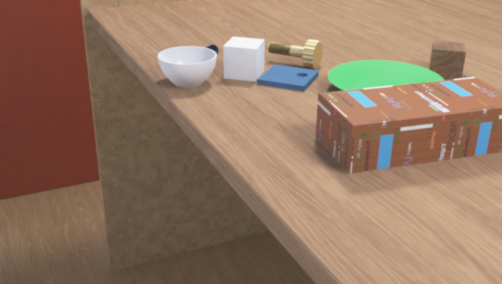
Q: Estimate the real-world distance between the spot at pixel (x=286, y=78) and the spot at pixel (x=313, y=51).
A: 7.9 cm
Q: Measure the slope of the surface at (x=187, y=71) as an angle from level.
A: 76 deg
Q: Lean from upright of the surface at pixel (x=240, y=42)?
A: 90 deg
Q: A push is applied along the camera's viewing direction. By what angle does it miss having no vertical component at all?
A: 26 deg
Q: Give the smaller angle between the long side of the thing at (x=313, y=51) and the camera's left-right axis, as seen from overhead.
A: 27 deg
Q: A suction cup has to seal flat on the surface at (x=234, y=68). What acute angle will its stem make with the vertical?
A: 90 deg
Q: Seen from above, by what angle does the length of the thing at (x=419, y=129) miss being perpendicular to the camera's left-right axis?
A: 73 deg
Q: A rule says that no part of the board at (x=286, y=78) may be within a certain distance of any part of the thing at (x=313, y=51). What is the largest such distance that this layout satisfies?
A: 1.4 cm
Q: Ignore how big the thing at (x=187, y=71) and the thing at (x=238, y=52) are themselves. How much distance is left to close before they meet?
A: 1.4 cm
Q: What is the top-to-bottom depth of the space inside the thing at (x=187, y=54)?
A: 4.0 cm
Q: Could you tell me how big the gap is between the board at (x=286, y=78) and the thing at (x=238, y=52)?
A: 0.6 cm
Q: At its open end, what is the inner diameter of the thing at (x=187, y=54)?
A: 8.8 cm
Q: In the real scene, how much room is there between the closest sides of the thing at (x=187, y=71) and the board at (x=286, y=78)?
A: 7.0 cm
